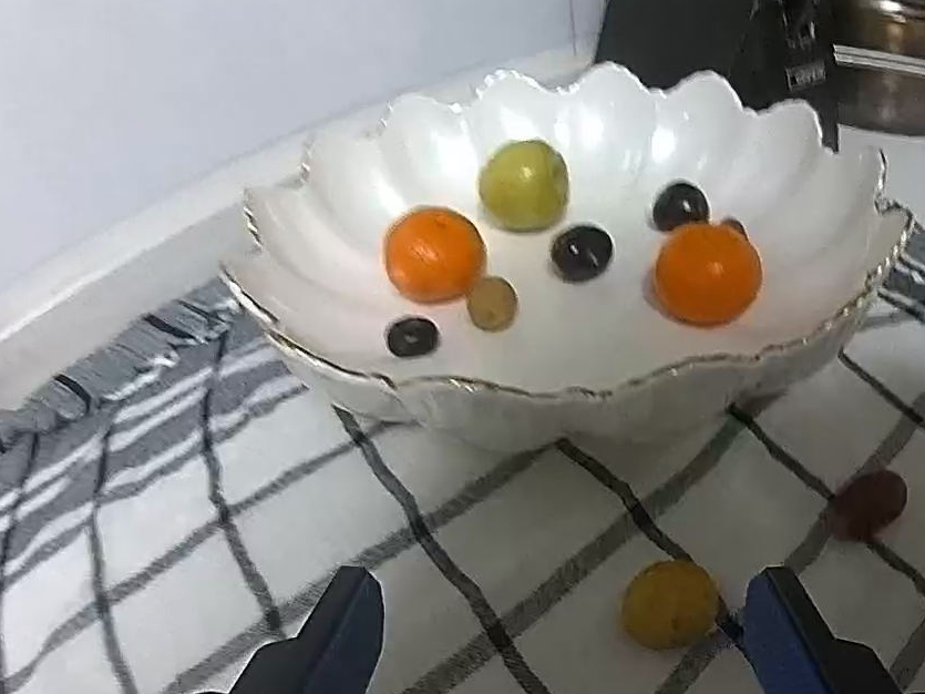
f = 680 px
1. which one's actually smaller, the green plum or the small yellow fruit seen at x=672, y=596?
small yellow fruit
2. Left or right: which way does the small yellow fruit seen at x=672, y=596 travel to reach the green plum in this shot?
left
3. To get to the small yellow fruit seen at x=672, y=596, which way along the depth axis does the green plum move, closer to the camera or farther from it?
closer
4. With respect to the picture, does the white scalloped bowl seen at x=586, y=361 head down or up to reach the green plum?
up
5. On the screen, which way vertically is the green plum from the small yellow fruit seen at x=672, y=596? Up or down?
up
